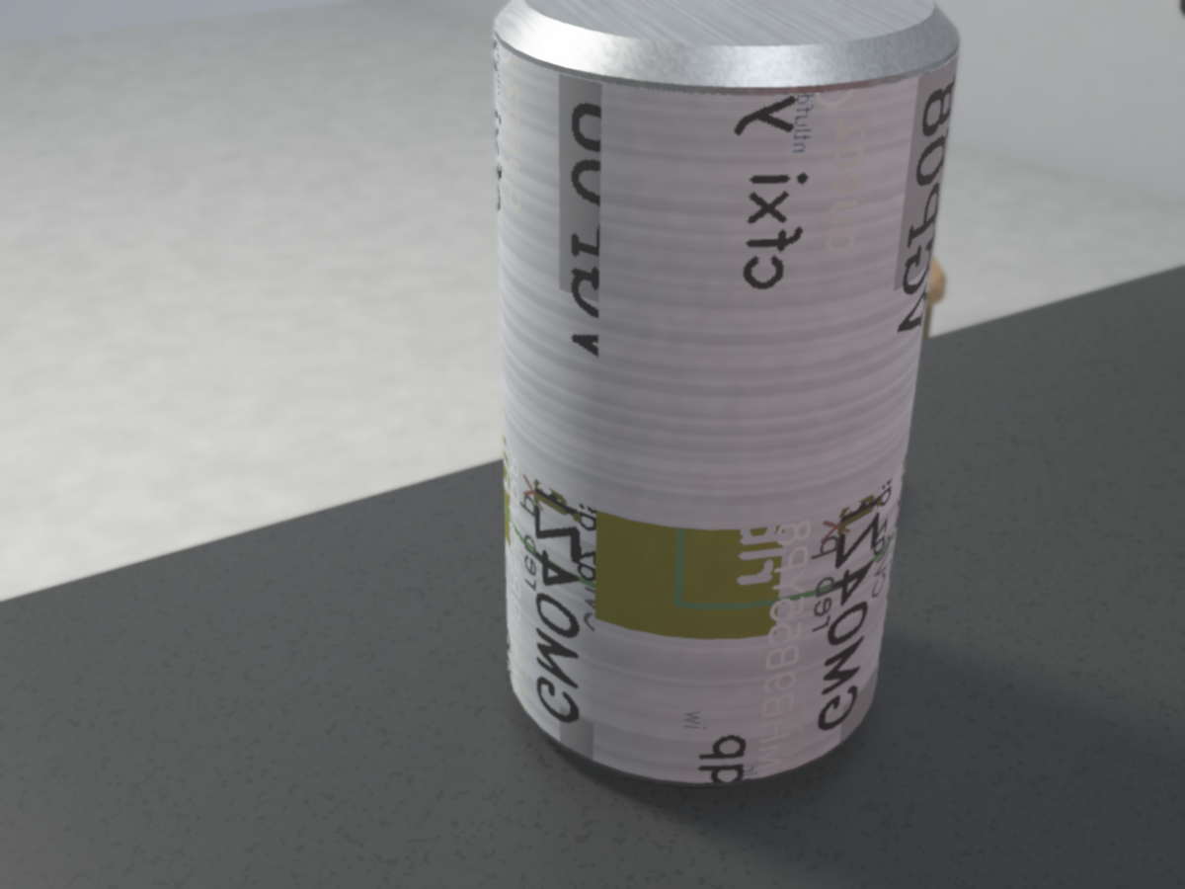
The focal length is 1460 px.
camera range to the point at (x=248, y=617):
11.1 inches.
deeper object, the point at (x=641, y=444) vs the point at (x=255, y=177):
The point at (x=255, y=177).
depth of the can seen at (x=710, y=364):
7.8 inches.
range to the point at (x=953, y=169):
129.5 inches.
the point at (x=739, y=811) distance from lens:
9.3 inches.
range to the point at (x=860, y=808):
9.4 inches.
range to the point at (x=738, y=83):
7.1 inches.
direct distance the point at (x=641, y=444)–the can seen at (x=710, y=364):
0.6 inches.
